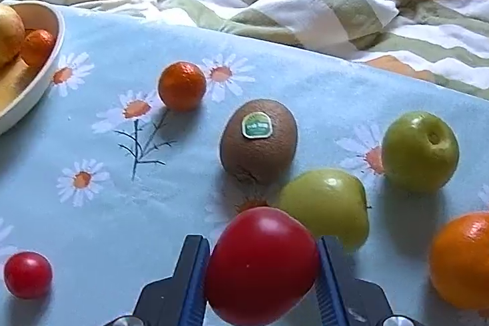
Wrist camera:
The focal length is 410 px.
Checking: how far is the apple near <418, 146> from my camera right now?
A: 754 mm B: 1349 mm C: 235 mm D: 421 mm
C: 235 mm
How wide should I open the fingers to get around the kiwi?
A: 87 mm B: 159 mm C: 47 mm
C: 47 mm
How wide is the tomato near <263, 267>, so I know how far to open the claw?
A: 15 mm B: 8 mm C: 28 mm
C: 28 mm
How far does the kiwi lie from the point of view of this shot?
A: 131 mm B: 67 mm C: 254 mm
C: 254 mm
